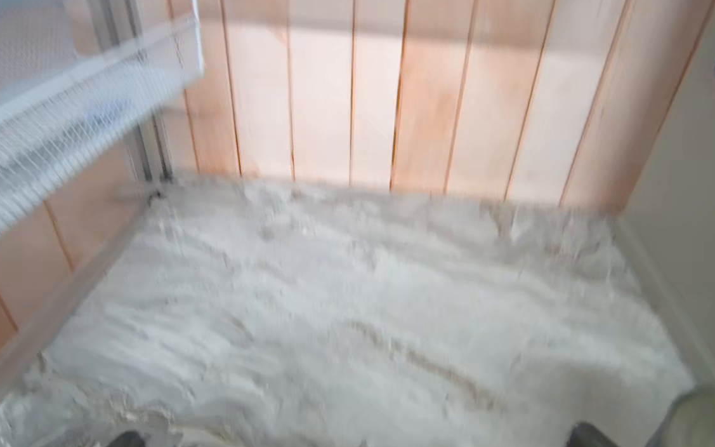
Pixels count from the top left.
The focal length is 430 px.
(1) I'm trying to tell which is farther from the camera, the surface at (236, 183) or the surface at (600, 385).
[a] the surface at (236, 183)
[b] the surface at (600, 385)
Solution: [a]
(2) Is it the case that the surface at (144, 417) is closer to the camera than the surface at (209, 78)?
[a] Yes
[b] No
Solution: [a]
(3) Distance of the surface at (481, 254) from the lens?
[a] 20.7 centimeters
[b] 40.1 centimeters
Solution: [b]
